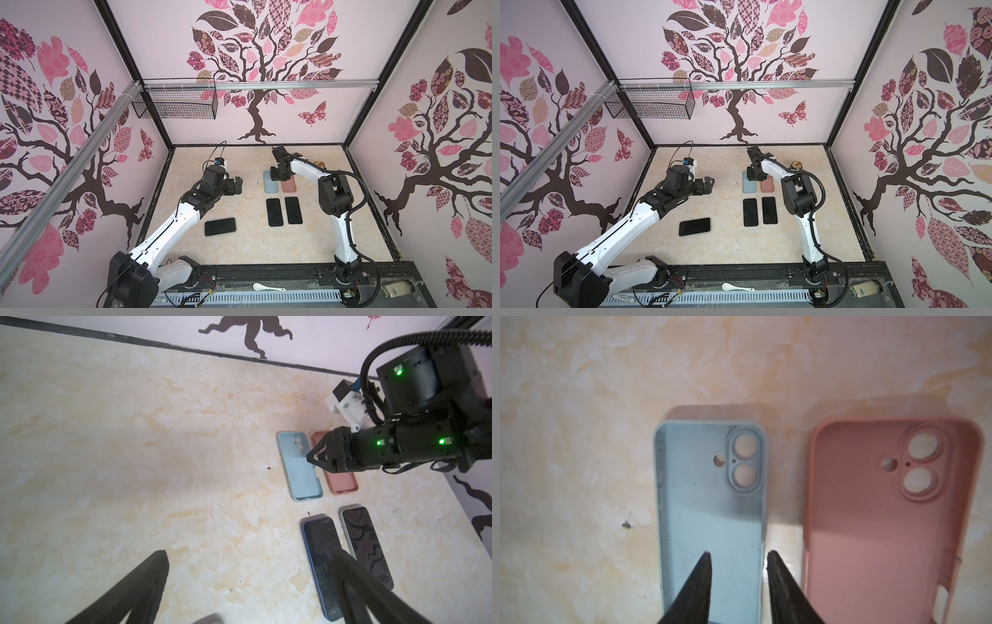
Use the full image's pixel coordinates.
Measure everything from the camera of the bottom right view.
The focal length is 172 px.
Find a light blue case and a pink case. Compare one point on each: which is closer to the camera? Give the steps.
Light blue case: at (713, 515), depth ~ 11.7 cm
Pink case: at (886, 515), depth ~ 9.6 cm
Depths: 9.6 < 11.7
Answer: pink case
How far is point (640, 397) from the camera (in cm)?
11.6
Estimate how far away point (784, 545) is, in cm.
11.3
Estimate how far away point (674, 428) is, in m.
0.112
